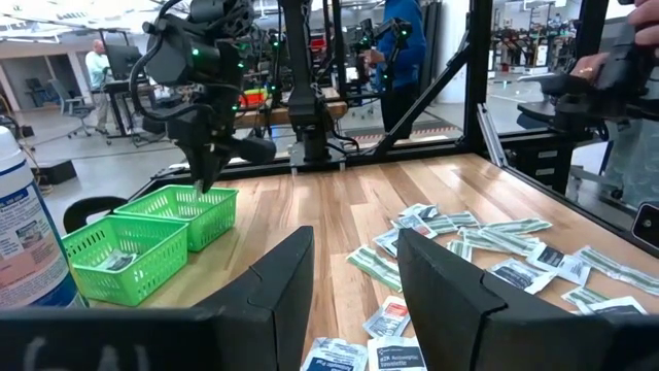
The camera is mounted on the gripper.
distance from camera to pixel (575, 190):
280.7 cm
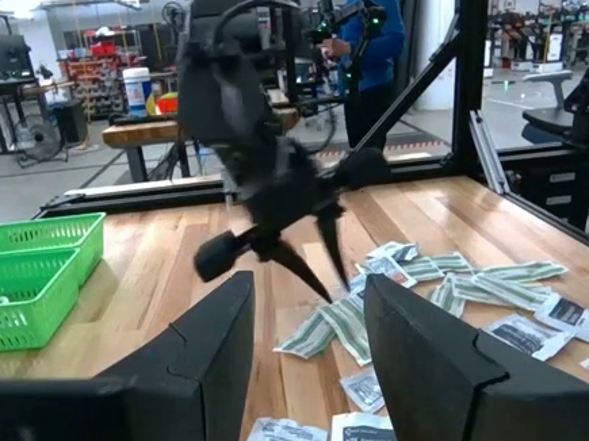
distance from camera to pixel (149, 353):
6.4 cm
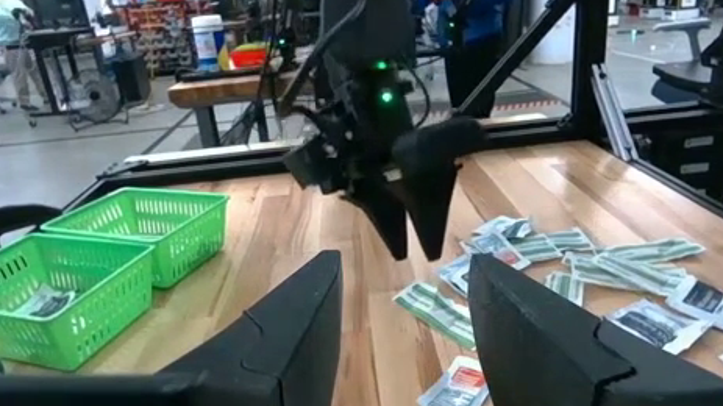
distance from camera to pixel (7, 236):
60.2 cm
